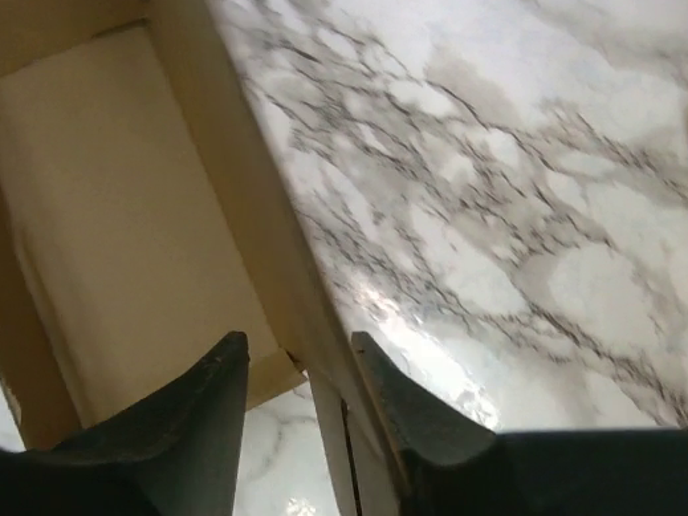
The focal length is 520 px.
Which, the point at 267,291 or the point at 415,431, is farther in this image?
the point at 267,291

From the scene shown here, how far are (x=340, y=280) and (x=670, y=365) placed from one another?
0.176 meters

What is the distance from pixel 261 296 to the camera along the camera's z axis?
235mm

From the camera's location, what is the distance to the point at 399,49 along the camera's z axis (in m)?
0.260

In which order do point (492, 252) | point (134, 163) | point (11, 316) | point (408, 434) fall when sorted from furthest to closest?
point (492, 252) > point (134, 163) > point (11, 316) > point (408, 434)

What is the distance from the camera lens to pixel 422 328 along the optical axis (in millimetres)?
256

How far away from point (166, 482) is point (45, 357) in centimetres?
18.7

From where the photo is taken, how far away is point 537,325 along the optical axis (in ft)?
0.863

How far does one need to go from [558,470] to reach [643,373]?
0.913ft

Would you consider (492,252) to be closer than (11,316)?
No

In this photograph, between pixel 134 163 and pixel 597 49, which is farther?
pixel 597 49

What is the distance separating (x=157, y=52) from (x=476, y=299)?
19.3 centimetres

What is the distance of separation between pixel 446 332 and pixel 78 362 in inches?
6.85

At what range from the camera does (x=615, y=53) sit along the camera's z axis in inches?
10.74

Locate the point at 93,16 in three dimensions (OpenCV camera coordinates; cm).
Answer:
(-11.1, -10.7, 22.7)

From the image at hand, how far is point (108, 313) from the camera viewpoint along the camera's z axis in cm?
23.4

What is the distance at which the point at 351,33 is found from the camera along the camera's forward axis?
257 millimetres

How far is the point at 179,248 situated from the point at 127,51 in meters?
0.096

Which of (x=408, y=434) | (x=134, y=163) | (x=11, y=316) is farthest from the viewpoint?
(x=134, y=163)

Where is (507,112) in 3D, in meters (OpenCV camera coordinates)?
(0.081, -0.073, 0.265)

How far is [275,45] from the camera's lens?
252 millimetres

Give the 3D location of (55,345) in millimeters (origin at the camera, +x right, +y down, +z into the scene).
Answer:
(-132, 40, 230)

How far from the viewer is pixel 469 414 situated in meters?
0.257
